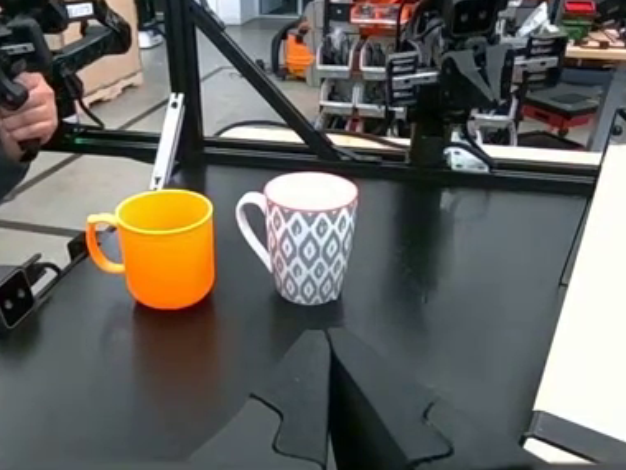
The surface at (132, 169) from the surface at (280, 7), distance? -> They're about 343.2 centimeters apart.
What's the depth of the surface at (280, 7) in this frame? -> It's roughly 565.3 centimeters from the lens.
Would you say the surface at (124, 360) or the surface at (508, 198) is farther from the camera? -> My answer is the surface at (508, 198).
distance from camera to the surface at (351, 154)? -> 78.0 centimeters, roughly.
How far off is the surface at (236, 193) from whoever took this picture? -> Its depth is about 71.2 centimeters.
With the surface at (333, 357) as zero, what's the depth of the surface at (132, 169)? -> About 287.7 centimeters further away.
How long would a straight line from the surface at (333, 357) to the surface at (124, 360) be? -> Looks like 37.9 centimeters.
